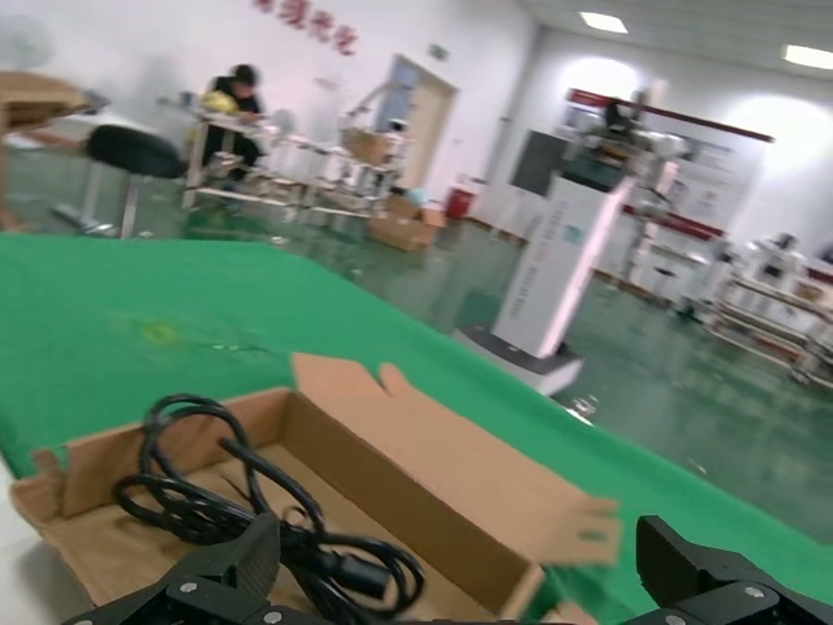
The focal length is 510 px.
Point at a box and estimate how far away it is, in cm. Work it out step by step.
Location: (368, 149)
Edges: (346, 144), (387, 152)
Span in pixels = √((387 − 346)² + (152 − 144)²) = 42 px
True span ≈ 44.8 cm
Distance = focal length × true span ÷ span in pixels = 510 × 44.8 ÷ 42 = 544.0 cm
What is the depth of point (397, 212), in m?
5.422
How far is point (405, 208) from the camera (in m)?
5.379
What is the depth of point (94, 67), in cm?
371.5
